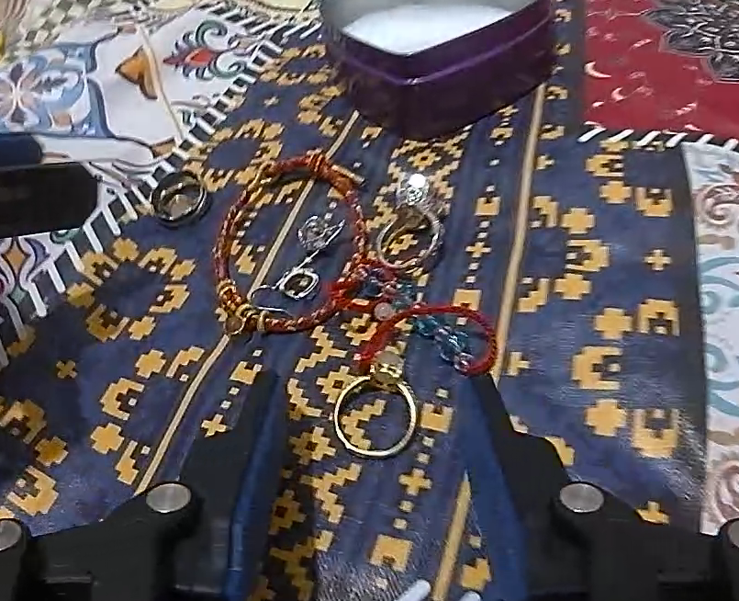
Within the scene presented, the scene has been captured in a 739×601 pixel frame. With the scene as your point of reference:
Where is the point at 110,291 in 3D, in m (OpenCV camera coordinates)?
(-0.082, -0.002, 0.167)

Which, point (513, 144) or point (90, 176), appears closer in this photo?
point (90, 176)

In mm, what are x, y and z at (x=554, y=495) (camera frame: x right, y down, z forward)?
(29, 31, 81)

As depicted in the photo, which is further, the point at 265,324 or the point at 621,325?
the point at 265,324

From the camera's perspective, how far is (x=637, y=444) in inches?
4.48

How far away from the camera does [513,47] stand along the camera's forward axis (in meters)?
0.189

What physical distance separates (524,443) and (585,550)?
0.027 metres

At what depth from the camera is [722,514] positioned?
99 millimetres

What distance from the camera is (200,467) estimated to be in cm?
8.8

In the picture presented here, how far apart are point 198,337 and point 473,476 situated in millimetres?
86

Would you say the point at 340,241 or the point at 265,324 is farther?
the point at 340,241

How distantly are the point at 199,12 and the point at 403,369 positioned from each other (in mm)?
241

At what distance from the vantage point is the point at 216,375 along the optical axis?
145mm

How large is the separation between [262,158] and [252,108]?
1.61 inches

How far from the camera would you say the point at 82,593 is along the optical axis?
0.065 meters

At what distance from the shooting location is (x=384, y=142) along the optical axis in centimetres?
20.3

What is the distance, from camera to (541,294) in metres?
0.145
